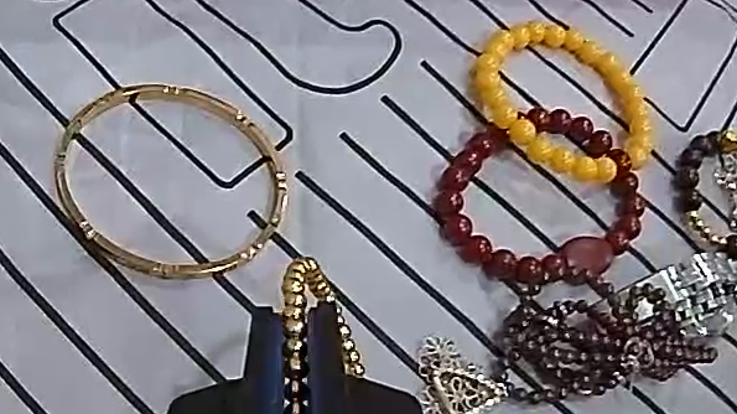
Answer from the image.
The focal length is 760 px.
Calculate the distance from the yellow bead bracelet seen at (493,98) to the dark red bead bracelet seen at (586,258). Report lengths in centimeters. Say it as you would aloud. Five centimetres
